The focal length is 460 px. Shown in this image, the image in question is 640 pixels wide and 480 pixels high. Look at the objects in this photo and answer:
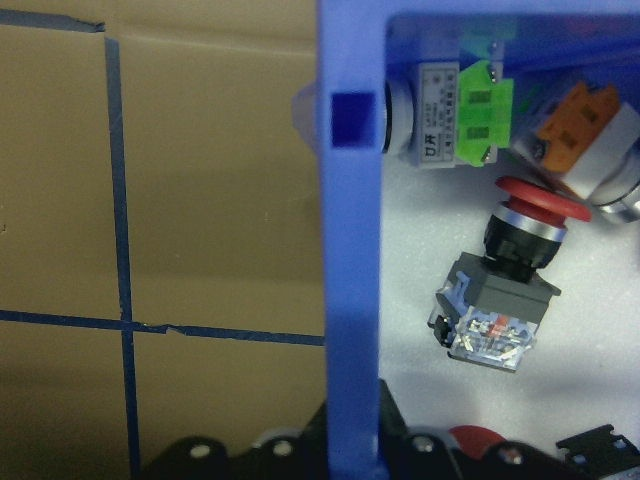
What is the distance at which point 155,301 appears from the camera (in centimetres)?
39.6

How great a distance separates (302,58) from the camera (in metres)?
0.334

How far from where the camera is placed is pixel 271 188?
14.37 inches

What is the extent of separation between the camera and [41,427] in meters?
0.439

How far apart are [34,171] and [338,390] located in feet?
1.164

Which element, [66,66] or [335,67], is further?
[66,66]

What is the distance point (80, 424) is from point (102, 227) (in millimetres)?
203

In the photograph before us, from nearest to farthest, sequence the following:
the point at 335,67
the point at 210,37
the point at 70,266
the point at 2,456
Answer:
the point at 335,67 < the point at 210,37 < the point at 70,266 < the point at 2,456

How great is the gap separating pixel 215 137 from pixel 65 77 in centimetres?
11.5

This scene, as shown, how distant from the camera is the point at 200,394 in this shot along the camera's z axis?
0.427 metres

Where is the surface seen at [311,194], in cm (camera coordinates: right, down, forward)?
(-1.0, -3.6, 36.7)

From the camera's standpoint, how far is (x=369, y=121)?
8.6 centimetres

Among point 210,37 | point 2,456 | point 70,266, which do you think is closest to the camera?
point 210,37

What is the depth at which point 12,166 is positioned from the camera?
357 millimetres

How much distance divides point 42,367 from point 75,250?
124 mm

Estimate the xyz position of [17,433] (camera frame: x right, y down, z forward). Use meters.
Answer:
(-0.295, 0.187, 0.441)

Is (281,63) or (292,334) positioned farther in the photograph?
(292,334)

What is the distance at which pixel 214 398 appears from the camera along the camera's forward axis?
42.9 cm

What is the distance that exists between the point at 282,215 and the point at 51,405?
0.288m

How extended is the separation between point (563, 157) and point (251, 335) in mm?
286

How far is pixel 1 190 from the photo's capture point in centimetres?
36.4

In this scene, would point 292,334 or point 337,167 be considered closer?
point 337,167

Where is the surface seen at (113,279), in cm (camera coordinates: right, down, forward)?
(-17.7, 3.4, 38.9)
